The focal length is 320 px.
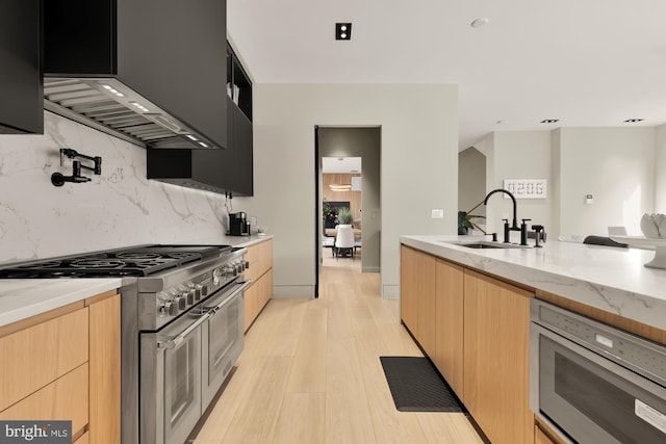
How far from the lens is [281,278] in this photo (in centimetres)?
429

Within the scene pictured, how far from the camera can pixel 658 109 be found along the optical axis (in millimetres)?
5578

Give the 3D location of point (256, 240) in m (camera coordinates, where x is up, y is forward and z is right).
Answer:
(-0.18, 3.12, -0.74)

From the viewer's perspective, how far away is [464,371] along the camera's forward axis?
1.65m

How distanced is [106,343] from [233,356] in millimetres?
1101

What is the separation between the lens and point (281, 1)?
273 centimetres

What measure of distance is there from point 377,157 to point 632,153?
17.3ft

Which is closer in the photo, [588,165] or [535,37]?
[535,37]

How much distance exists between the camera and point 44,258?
4.61 ft

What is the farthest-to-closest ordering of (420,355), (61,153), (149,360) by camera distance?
(420,355)
(61,153)
(149,360)

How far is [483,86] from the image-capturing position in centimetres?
455

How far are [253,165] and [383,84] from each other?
2.03m

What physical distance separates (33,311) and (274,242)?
3.55 metres

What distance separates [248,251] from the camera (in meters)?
2.78

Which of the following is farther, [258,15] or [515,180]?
[515,180]

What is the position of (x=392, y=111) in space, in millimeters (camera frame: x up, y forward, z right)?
(1464, 4301, 794)

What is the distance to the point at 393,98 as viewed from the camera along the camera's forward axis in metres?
4.31

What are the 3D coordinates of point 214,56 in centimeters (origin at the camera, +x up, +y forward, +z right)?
(104, 204, -74)

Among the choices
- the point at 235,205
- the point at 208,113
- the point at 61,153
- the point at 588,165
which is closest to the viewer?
the point at 61,153

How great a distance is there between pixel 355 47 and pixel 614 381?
11.5ft

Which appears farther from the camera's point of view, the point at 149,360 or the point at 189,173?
the point at 189,173

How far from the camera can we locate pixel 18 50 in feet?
3.25

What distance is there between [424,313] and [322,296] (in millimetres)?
2154
